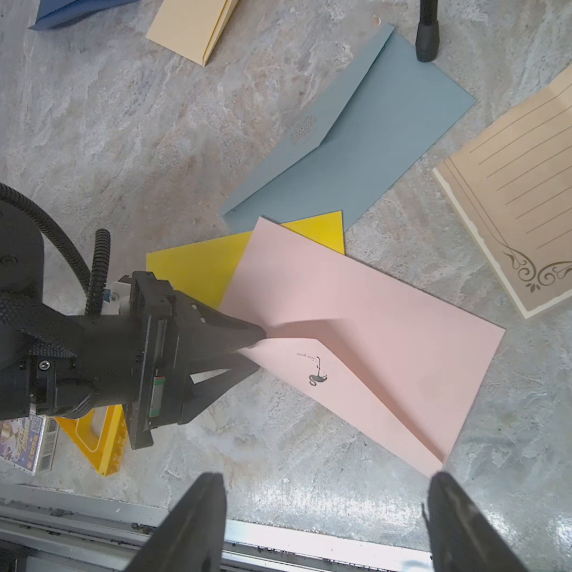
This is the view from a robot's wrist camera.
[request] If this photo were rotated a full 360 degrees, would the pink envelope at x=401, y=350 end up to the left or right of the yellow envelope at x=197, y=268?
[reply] Right.
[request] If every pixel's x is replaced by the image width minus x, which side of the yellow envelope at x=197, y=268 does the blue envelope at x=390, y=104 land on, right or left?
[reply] Left.
